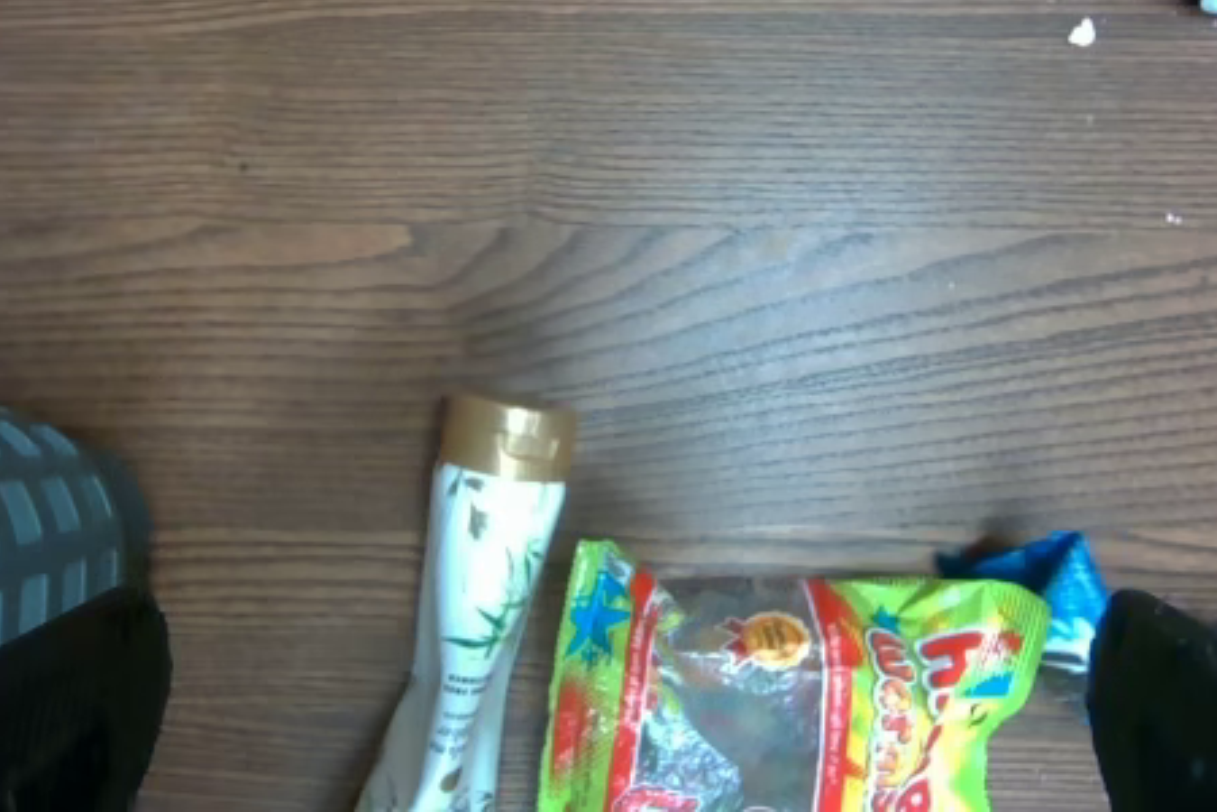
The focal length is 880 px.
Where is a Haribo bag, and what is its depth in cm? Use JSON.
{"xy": [780, 694], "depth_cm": 30.6}
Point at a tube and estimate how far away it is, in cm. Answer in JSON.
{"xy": [509, 437], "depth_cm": 30.3}
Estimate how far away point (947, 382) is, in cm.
35.4
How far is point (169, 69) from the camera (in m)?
0.360
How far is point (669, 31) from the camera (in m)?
0.362
